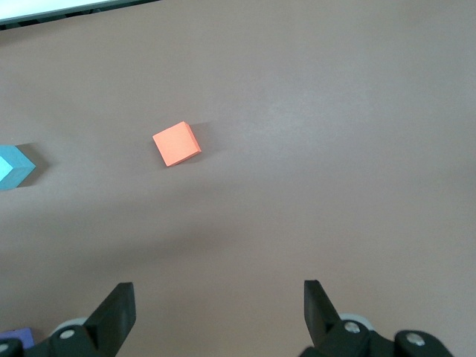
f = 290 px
| the orange cube z distance from camera | 51 cm |
| gripper aim correction toward the orange cube | left by 10 cm, up by 8 cm |
